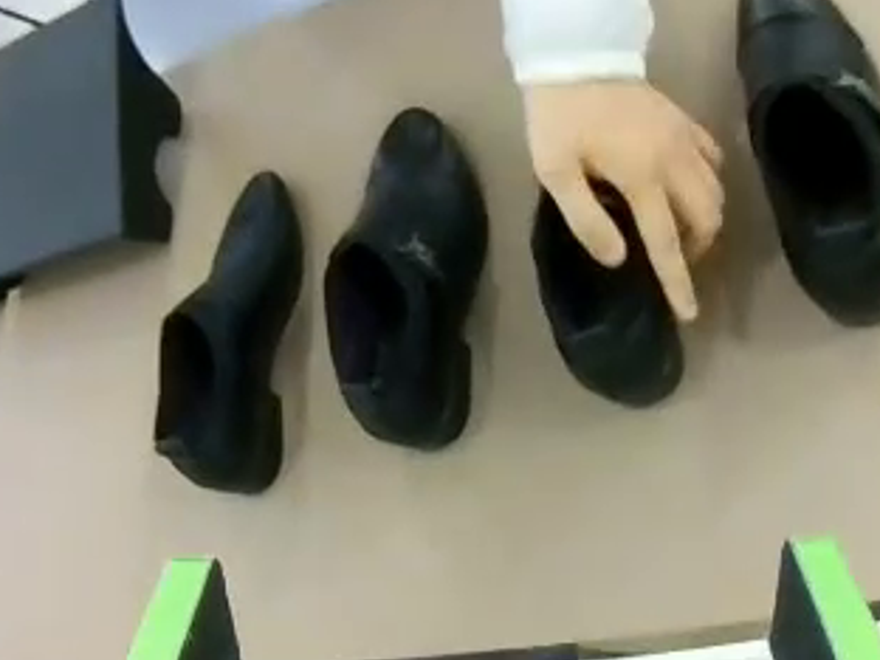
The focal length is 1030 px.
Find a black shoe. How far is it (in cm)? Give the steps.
Position in the image: (404, 272)
Opposite edges: (328, 270), (474, 285)
Size in pixels = √((474 − 328)² + (285 − 270)²) = 147 px
True size ≈ 10.4 cm
Distance = focal length × true size / size in pixels = 1030 × 10.4 / 147 = 72.9 cm
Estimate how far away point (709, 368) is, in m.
0.641
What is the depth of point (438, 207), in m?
0.729
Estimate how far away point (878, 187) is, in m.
0.549
